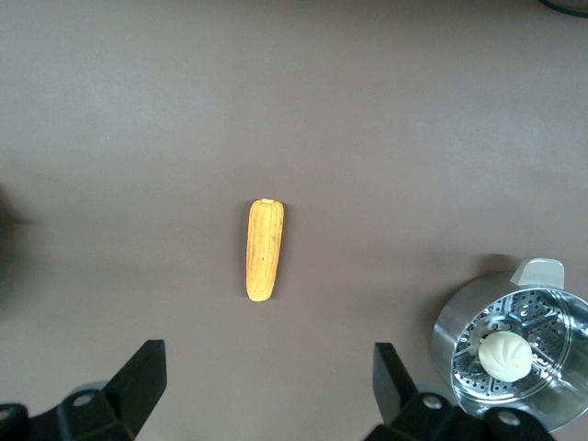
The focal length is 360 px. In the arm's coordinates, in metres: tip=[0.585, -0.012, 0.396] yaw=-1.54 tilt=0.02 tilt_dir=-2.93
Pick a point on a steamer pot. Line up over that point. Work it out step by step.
Steamer pot: at (459, 321)
Where the gripper would land: (286, 226)
Error right in the picture ≈ 0.256 m
Error up in the picture ≈ -0.138 m
Picture right, in the arm's axes = (cos(yaw), sin(yaw)) = (cos(-1.54), sin(-1.54)) = (0.031, -1.000)
Picture up, in the arm's axes = (-sin(yaw), cos(yaw)) = (1.000, 0.031)
Move = error right × picture right + error up × picture up = 0.256 × (0.031, -1.000) + (-0.138) × (1.000, 0.031) = (-0.130, -0.260) m
Target = tip + move = (0.585, -0.012) + (-0.130, -0.260) = (0.455, -0.272) m
Length of the move = √((-0.130)² + (-0.260)²) = 0.291 m
Lined up to begin with (within 0.02 m)? 0.291 ≥ 0.02, so no
